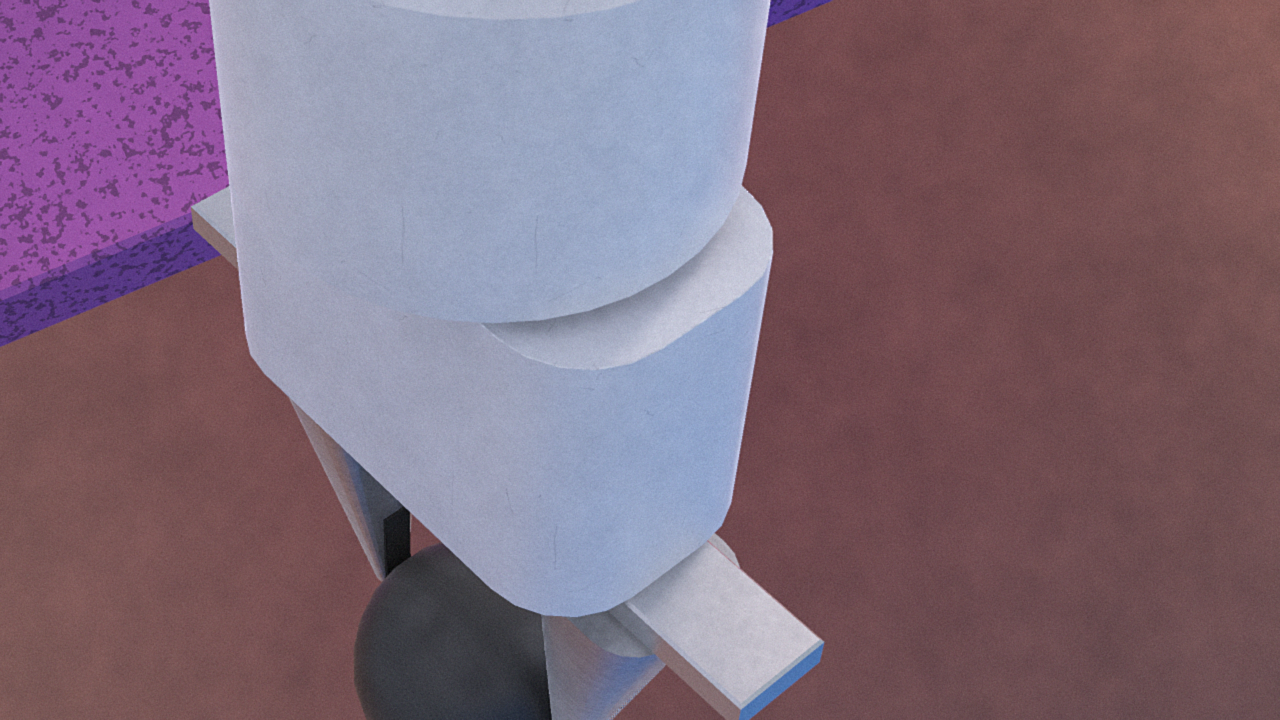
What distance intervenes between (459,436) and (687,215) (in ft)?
0.149

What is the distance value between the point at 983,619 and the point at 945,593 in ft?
0.099

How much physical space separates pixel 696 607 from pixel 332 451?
7.8cm

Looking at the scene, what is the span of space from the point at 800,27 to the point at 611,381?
4.360 ft

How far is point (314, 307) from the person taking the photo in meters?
0.281

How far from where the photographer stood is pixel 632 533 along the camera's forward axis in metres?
0.273

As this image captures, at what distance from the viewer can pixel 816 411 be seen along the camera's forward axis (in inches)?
56.51

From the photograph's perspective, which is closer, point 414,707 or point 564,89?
point 564,89

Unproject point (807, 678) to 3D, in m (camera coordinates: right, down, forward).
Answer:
(0.111, 0.210, 1.368)

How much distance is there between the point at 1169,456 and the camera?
1422 millimetres

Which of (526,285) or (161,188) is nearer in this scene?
(526,285)

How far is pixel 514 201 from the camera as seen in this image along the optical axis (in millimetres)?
229

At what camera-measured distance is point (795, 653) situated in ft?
0.922

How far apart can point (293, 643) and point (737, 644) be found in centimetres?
113.4

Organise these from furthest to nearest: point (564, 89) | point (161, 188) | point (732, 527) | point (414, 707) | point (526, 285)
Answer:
point (732, 527), point (161, 188), point (414, 707), point (526, 285), point (564, 89)

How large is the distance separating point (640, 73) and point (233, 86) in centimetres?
5.0

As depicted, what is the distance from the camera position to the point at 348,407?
11.41 inches

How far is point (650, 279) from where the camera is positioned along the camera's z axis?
0.249m

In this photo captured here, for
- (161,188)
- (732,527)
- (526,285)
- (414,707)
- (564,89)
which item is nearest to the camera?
(564,89)

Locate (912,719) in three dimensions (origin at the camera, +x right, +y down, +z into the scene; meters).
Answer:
(0.179, 0.236, 1.357)

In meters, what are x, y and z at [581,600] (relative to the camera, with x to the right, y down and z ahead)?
(-0.008, 0.032, 0.280)

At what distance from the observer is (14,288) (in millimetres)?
578

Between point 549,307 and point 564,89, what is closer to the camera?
point 564,89
